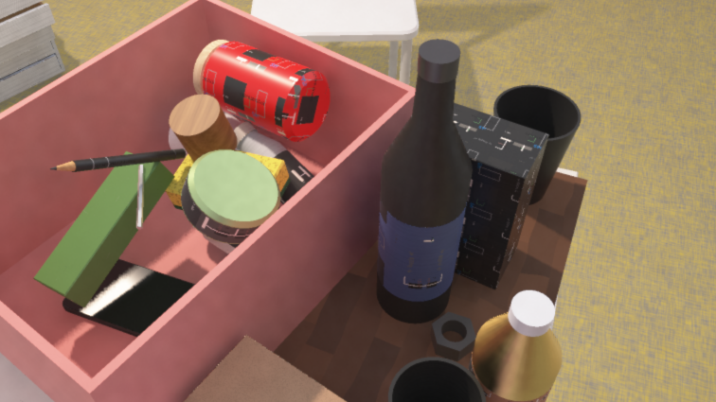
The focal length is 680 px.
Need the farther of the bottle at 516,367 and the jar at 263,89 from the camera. The jar lies farther out.
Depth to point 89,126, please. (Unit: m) 0.729m, roughly.
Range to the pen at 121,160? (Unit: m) Depth: 0.619m.
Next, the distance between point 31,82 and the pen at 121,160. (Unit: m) I'd say 1.933m.
